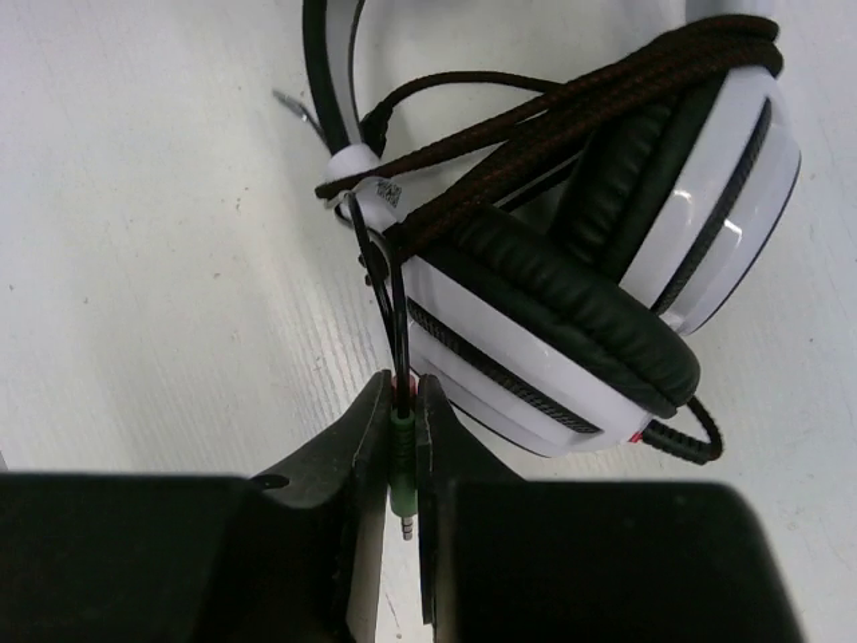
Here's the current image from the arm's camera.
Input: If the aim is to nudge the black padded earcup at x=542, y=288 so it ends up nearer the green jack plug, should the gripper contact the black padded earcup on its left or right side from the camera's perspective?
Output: Right.
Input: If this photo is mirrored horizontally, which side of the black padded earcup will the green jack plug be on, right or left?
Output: Right.
